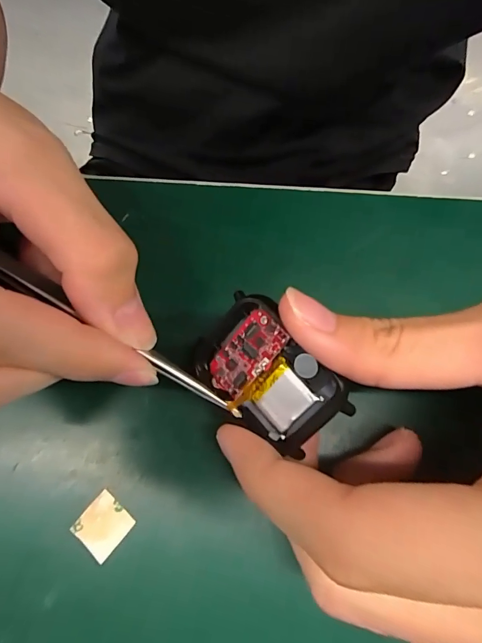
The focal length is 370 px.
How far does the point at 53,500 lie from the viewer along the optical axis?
228mm

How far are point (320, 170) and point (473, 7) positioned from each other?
0.487ft

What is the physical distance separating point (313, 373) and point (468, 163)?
1.299 m

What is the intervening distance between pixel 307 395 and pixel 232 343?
29mm

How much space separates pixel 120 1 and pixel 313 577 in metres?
0.425

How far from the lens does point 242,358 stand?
0.121 meters

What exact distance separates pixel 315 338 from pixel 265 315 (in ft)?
0.068

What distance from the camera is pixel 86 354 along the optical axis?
102 mm

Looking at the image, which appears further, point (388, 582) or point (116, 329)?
point (116, 329)

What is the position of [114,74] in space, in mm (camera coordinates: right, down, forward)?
(-123, -240, 338)

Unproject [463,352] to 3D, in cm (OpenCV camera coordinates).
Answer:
(5.7, 0.7, 9.6)

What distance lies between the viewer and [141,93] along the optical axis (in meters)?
0.339

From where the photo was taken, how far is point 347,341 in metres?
0.099

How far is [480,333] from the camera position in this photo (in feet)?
0.312

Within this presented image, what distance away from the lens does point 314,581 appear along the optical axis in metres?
0.096

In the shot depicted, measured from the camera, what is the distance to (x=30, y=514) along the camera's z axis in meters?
0.218

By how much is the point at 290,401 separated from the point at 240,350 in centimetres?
2.2

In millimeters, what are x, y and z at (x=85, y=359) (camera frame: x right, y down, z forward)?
(-42, 10, 102)

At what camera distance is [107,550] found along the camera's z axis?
0.124 m
